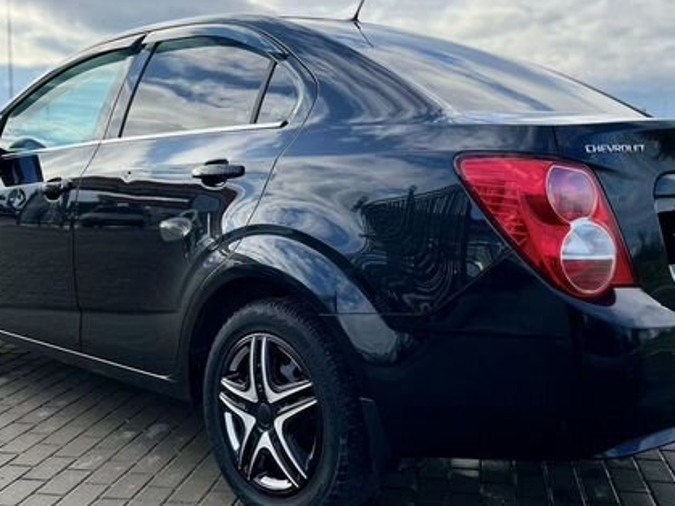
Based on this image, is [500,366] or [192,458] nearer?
[500,366]

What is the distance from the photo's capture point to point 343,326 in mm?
2551

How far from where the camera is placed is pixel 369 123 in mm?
2661

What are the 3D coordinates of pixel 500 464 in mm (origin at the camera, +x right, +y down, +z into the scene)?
(640, 831, 3405)

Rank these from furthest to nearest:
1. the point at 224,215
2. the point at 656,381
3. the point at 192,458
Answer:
the point at 192,458
the point at 224,215
the point at 656,381

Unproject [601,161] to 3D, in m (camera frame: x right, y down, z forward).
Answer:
(0.72, -0.25, 2.34)

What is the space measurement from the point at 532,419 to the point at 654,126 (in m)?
0.92

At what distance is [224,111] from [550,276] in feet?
4.65

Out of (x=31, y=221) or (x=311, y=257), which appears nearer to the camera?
(x=311, y=257)

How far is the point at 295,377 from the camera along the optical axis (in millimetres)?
2789

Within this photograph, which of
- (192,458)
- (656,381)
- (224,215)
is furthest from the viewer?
(192,458)

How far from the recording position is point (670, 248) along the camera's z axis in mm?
2457

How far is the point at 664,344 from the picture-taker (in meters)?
2.30

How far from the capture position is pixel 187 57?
132 inches

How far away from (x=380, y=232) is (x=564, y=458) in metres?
0.80

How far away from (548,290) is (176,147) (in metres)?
1.55

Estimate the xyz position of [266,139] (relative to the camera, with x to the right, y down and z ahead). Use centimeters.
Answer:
(-24, -38, 289)

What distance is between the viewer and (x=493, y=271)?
2.30 metres

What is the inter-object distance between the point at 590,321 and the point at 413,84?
965mm

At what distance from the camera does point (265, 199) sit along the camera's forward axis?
280 centimetres

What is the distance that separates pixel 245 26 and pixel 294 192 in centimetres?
83

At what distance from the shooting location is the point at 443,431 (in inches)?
96.7

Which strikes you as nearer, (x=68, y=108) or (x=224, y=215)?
(x=224, y=215)
